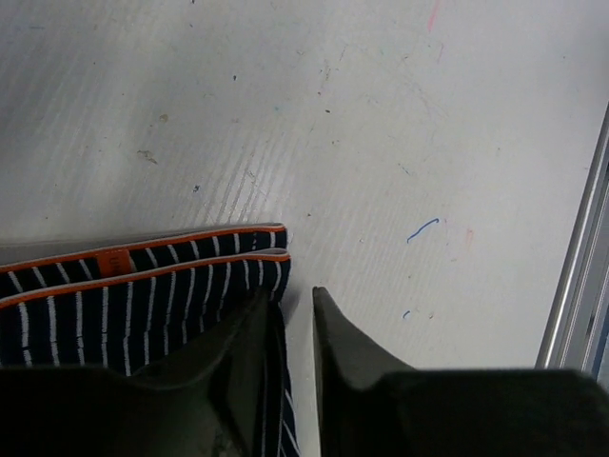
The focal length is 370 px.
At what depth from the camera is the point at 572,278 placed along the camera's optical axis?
0.262m

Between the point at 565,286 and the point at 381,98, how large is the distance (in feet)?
0.646

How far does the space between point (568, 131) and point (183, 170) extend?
0.255 m

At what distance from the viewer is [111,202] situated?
12.6 centimetres

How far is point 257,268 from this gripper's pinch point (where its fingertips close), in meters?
0.017

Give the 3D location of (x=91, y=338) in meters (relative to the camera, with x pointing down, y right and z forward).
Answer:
(0.034, -0.069, 0.116)

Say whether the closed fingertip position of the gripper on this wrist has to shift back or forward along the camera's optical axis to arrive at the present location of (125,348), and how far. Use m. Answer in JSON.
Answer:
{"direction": "back", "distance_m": 0.026}

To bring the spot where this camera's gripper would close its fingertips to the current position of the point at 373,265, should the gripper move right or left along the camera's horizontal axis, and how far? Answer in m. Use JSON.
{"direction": "right", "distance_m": 0.039}

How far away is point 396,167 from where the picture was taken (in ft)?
0.599

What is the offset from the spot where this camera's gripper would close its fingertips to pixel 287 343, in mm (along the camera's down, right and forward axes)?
(24, -2, 13)

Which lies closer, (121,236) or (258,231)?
(121,236)

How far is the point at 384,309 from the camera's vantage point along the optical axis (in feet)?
0.607

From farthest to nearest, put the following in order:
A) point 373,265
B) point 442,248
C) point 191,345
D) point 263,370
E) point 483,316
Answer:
1. point 483,316
2. point 442,248
3. point 373,265
4. point 263,370
5. point 191,345

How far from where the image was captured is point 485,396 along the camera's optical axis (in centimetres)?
3.2

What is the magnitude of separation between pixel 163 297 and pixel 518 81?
23.0 cm

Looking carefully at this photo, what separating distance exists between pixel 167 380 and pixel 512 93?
24.0 cm

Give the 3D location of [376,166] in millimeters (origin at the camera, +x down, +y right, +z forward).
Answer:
(-31, 31, 177)

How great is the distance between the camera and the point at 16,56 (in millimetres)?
111

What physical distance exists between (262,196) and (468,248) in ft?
0.418

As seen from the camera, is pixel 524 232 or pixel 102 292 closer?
pixel 102 292

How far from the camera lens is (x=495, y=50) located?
211 millimetres

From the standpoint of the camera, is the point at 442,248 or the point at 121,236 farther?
the point at 442,248

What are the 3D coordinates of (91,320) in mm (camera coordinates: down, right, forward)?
(28, -68, 115)

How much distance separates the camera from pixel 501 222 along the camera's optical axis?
0.223 metres

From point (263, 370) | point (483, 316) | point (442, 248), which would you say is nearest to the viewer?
point (263, 370)

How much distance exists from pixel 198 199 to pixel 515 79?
7.89 inches

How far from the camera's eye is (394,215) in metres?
0.184
